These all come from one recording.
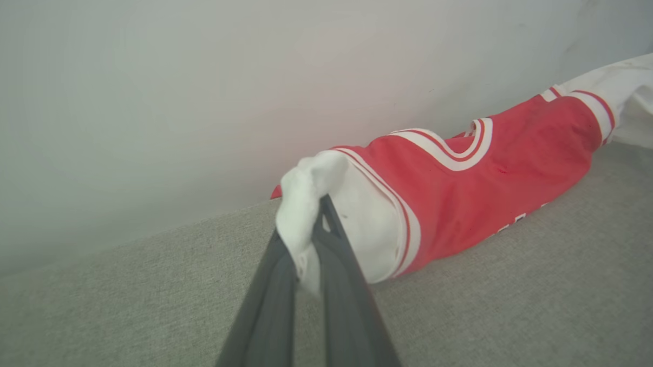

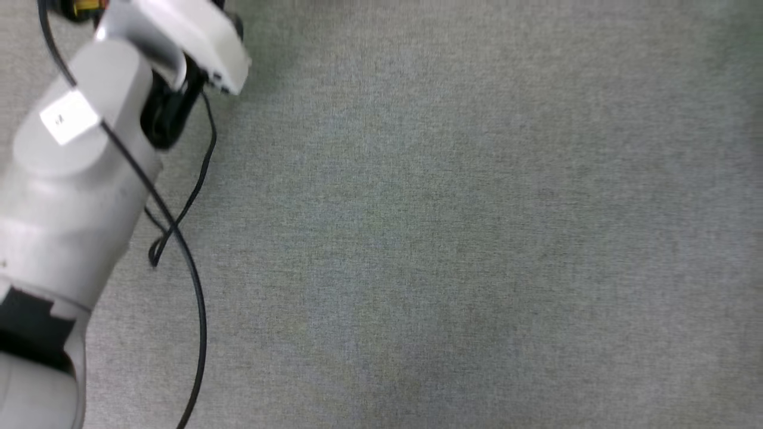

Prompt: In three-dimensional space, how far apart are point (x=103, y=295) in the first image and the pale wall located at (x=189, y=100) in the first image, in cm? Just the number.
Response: 20.2

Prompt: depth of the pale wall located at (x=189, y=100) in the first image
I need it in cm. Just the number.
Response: 27.9

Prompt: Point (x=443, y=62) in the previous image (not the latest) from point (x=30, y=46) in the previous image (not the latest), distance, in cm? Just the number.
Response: 44.2

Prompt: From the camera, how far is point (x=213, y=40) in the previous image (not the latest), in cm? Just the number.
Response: 25.1

